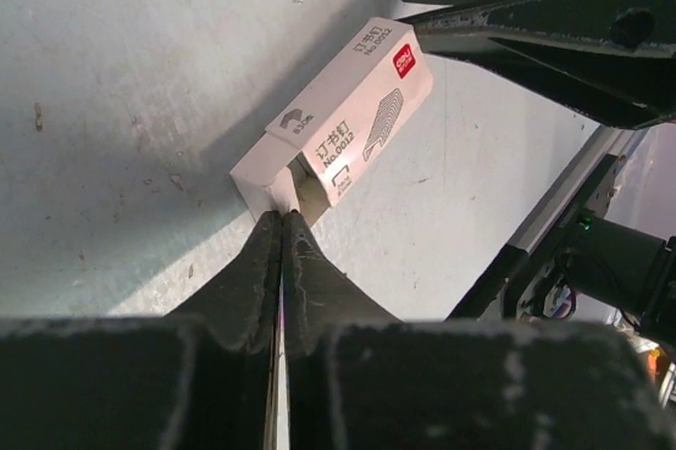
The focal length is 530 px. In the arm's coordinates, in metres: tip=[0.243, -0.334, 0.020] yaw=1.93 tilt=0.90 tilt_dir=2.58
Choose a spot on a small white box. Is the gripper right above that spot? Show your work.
Small white box: pixel (328, 133)
Spot straight below the gripper: (250, 206)
Error right in the image ≈ 0.014 m
Error up in the image ≈ 0.024 m
Image right, in the arm's axes = (cos(yaw), sin(yaw)) = (cos(1.93), sin(1.93)) = (-0.352, 0.936)
Image up, in the arm's axes = (-sin(yaw), cos(yaw)) = (-0.936, -0.352)
Move = error right × image right + error up × image up = 0.014 × (-0.352, 0.936) + 0.024 × (-0.936, -0.352) = (-0.027, 0.005) m
Goal = tip + move = (0.243, -0.334) + (-0.027, 0.005) = (0.216, -0.329) m
Length of the move = √((-0.027)² + 0.005²) = 0.027 m
Lined up (within 0.02 m)? 0.027 ≥ 0.02, so no
